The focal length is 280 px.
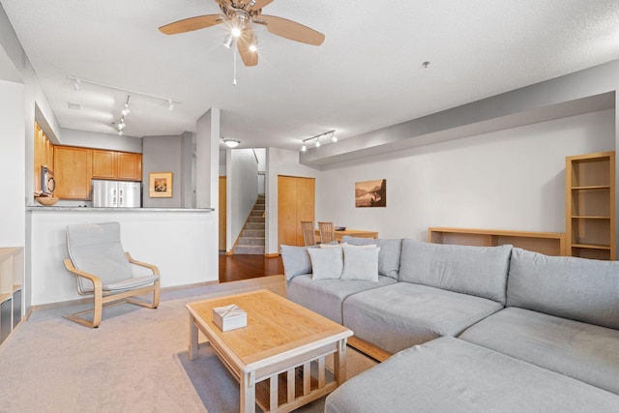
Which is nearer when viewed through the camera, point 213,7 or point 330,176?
point 213,7

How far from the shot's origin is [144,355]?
84.1 inches

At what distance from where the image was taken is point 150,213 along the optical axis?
12.6 feet

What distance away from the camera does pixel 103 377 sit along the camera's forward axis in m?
1.84

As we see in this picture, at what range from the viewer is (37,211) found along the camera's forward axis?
308 cm

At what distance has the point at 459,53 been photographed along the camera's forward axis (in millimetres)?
2723

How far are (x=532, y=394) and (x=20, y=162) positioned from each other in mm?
4116

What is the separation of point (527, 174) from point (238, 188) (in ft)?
20.7

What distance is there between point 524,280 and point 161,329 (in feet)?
9.93

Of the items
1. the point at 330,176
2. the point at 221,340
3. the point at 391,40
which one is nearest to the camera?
the point at 221,340

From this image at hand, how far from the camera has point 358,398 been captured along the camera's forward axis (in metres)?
1.08

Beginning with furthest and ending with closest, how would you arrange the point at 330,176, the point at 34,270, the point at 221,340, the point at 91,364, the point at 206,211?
the point at 330,176 → the point at 206,211 → the point at 34,270 → the point at 91,364 → the point at 221,340

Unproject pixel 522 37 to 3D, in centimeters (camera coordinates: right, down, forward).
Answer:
(185, -147, 246)

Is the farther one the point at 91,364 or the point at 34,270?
the point at 34,270

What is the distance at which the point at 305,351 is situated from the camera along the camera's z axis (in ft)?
4.84

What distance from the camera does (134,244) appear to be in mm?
3729

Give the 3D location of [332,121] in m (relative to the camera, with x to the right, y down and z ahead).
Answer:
(0.39, -1.46, 4.85)

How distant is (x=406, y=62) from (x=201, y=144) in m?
3.28

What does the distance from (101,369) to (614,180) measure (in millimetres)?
4900

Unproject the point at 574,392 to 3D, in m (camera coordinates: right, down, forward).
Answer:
(1.01, 0.71, 1.08)

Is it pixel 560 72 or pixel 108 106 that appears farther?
pixel 108 106

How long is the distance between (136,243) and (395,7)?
3.88 metres

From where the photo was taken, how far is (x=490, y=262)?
2.24 m
